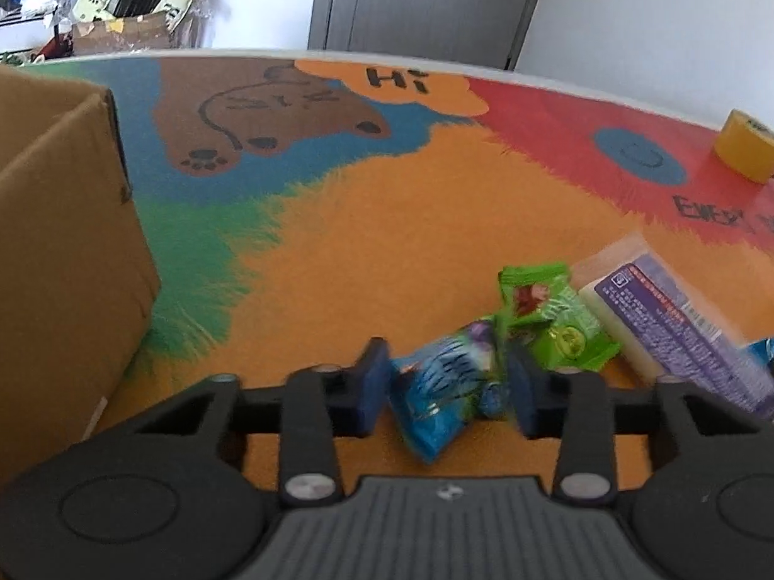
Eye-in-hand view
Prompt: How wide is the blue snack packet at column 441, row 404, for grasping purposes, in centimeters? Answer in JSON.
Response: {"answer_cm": 3.4}

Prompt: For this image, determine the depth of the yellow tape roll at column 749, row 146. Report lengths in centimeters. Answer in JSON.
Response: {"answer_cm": 40.8}

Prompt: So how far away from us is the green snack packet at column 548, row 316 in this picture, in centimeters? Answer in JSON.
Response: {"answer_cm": 17.6}

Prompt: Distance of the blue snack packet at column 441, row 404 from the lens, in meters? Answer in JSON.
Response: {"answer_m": 0.143}

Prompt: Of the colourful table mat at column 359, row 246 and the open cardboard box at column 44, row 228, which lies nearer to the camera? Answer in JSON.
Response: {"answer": "open cardboard box"}

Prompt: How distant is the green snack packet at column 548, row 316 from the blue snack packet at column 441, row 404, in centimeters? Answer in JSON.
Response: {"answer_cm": 5.7}

